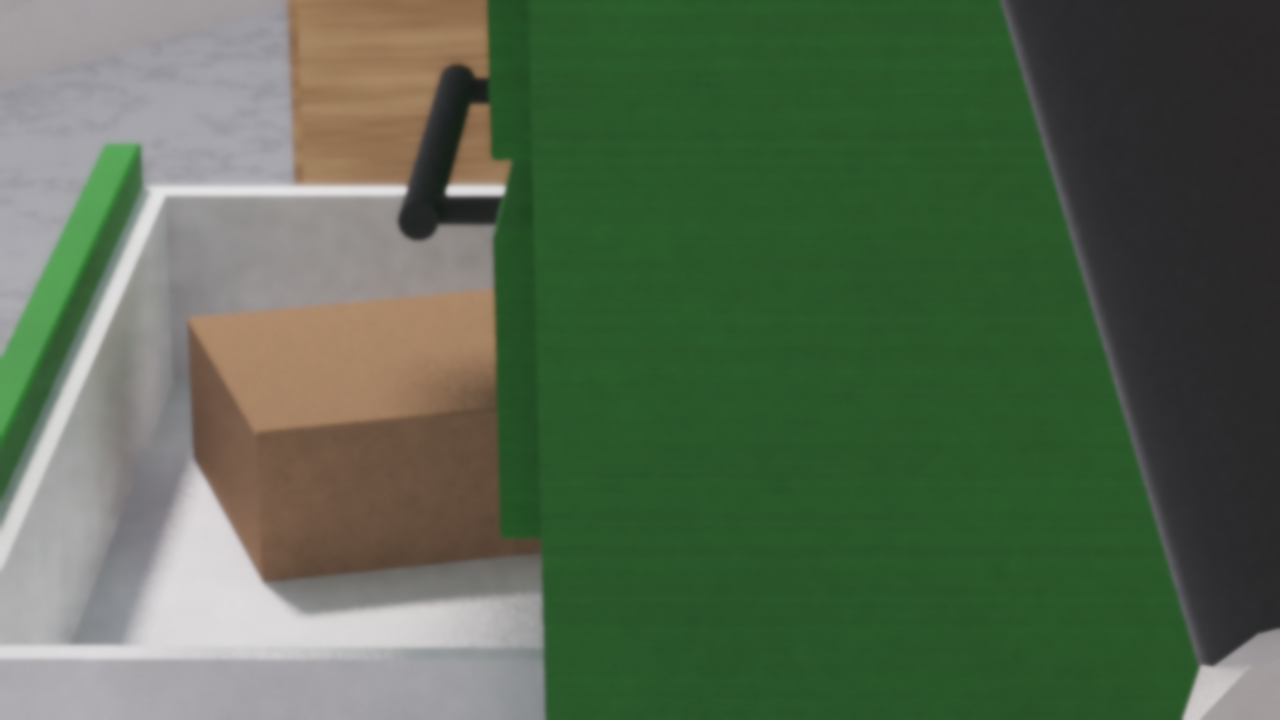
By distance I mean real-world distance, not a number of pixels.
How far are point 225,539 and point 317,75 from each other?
1.96m

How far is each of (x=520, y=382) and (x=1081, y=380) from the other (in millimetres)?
135

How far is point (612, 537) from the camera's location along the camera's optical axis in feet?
4.29

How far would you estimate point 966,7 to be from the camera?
4.141 ft

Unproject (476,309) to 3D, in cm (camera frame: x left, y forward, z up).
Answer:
(4.9, 165.6, 1.5)

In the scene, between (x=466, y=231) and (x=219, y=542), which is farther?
(x=466, y=231)

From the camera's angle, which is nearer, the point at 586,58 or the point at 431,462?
the point at 586,58

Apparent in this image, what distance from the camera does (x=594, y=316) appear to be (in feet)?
4.23

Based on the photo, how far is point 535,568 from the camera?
1.58 metres

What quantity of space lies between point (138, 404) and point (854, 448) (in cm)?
41.5

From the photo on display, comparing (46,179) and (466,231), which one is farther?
(46,179)

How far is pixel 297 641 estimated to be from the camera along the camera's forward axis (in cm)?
152.6

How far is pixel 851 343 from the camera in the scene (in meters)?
1.29

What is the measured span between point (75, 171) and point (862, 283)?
12.383ft

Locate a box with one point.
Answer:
(352, 433)

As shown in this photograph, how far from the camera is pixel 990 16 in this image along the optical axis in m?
1.26

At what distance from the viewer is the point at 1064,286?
1282mm

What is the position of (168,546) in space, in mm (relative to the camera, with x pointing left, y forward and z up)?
(137, 1598, -54)
